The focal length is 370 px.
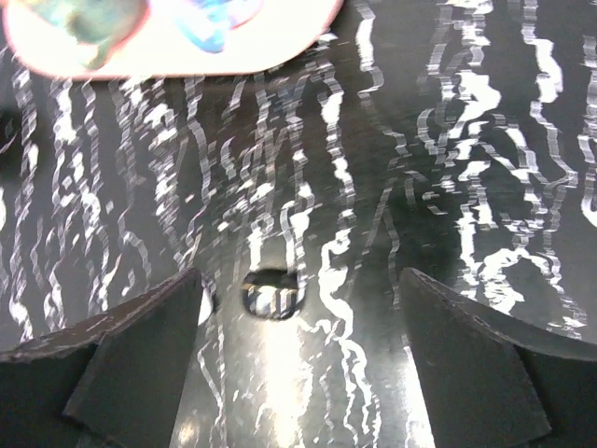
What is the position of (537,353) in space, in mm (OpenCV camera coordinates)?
(40, 21, 62)

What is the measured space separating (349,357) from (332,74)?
0.854 feet

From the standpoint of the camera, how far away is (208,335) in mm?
366

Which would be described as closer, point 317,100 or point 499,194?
point 499,194

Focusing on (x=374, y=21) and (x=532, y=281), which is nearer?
(x=532, y=281)

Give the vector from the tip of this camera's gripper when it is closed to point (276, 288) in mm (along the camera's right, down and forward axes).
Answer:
(-21, 34, 174)

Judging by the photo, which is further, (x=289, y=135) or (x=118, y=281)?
(x=118, y=281)

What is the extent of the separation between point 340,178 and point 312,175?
0.085ft

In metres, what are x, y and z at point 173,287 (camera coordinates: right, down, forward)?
(-0.042, 0.019, 0.120)

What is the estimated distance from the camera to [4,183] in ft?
1.48

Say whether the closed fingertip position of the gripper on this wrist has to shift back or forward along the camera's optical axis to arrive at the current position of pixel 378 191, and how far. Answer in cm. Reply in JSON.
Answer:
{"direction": "forward", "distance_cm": 17.6}

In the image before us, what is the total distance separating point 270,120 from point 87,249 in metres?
0.26

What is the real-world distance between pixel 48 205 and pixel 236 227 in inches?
9.72

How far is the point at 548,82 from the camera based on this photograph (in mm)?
291

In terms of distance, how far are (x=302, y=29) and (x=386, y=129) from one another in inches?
4.52

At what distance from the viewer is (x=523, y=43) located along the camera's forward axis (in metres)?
0.30

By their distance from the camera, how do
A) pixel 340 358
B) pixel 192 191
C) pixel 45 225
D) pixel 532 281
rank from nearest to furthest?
pixel 532 281, pixel 340 358, pixel 192 191, pixel 45 225

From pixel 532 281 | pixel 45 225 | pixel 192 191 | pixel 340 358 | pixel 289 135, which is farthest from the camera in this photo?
pixel 45 225

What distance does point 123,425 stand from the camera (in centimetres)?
8.5

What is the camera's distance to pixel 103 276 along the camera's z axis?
40.4cm

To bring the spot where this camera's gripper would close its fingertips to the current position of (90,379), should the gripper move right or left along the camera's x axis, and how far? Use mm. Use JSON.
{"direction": "left", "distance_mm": 41}

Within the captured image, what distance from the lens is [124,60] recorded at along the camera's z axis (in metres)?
0.37

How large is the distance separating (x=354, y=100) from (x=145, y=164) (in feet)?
0.76

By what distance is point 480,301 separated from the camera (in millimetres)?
299

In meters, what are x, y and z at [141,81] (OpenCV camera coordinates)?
(-0.178, -0.162, 0.401)

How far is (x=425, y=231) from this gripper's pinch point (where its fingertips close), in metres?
0.20

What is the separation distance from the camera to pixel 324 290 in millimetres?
335
